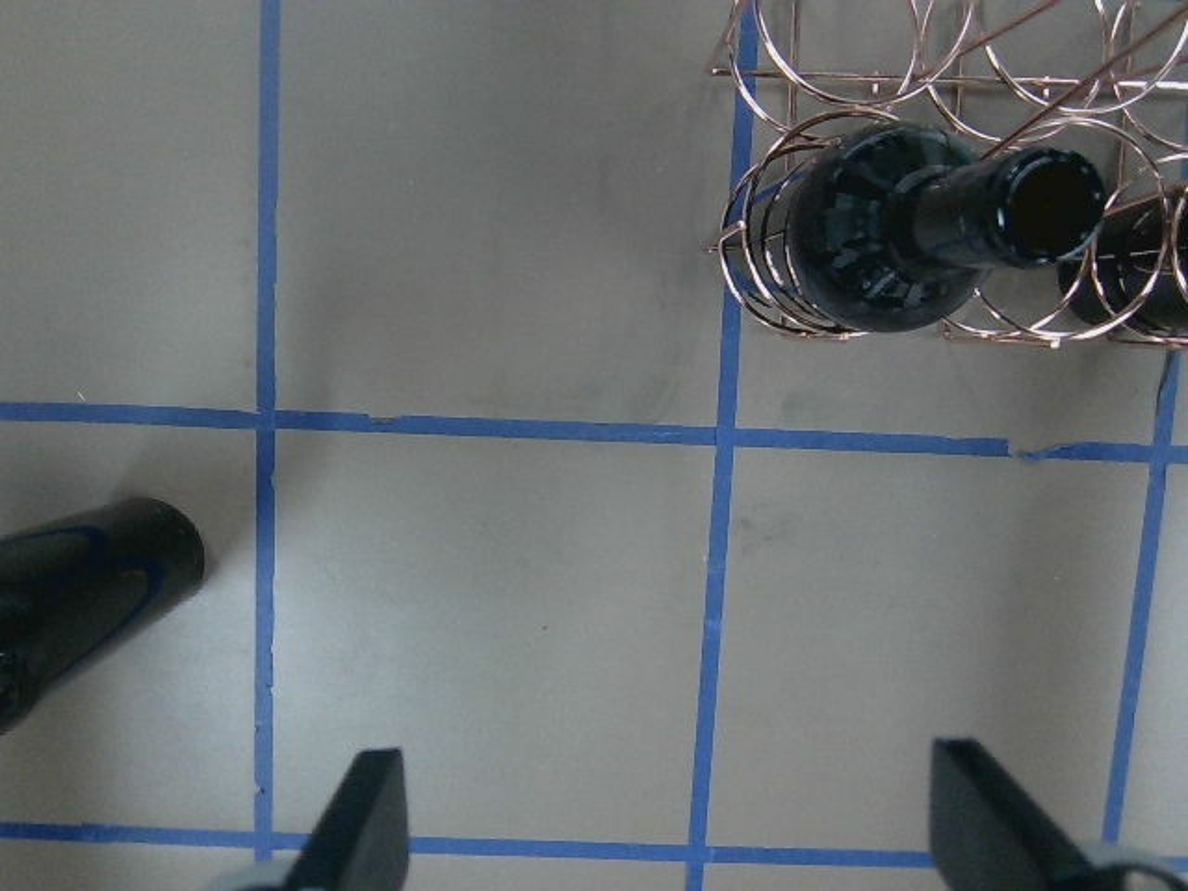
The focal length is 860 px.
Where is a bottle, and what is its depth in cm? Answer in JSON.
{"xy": [93, 576], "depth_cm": 36.7}
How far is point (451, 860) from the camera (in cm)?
48.7
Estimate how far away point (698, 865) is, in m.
0.489
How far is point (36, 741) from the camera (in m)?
0.475
